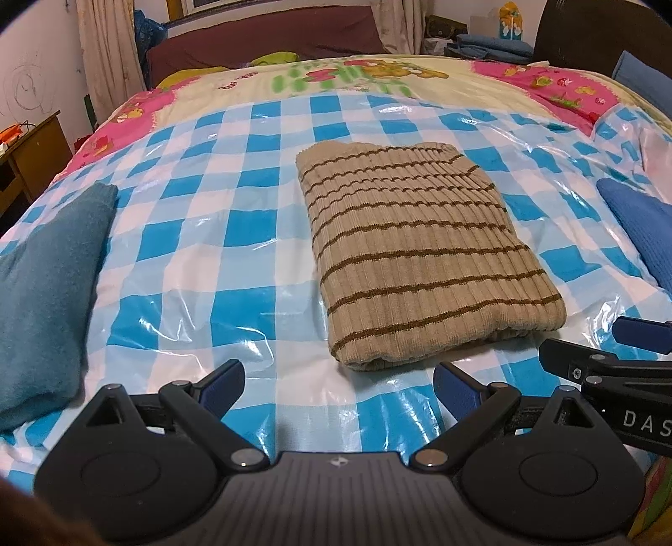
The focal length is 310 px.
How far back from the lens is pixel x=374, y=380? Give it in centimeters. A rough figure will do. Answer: Maybe 21 cm.
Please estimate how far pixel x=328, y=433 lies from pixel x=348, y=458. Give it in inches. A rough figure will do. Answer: Looks like 6 in.
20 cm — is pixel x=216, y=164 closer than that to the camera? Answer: no
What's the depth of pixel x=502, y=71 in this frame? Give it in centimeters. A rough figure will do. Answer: Its depth is about 84 cm.
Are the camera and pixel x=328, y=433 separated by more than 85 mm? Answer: yes
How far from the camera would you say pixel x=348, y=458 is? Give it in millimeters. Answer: Maybe 61 mm.
